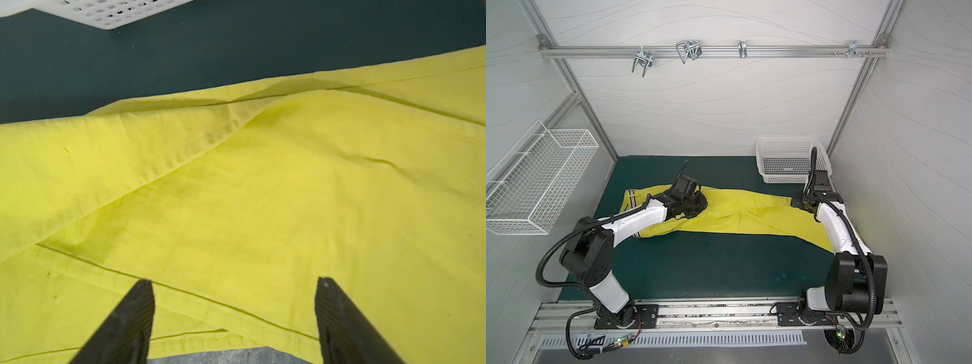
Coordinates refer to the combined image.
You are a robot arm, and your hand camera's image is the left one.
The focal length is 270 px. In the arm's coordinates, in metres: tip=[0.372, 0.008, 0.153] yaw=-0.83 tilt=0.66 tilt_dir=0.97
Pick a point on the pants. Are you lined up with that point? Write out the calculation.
Pants: pixel (253, 198)
Spot straight below the gripper: (256, 238)
Gap right in the image ≈ -0.003 m
Gap up in the image ≈ 0.031 m
Image right, in the arm's axes = (cos(yaw), sin(yaw)) = (cos(-0.83), sin(-0.83)) = (0.675, -0.738)
Image up, in the arm's axes = (-sin(yaw), cos(yaw)) = (0.738, 0.675)
Move = gap right × image right + gap up × image up = -0.003 × (0.675, -0.738) + 0.031 × (0.738, 0.675) = (0.021, 0.023) m
New position = tip + move = (0.372, 0.008) + (0.021, 0.023) = (0.393, 0.031) m
Distance to move = √(0.021² + 0.023²) = 0.031 m
Lined up (within 0.02 m)? 0.031 ≥ 0.02, so no
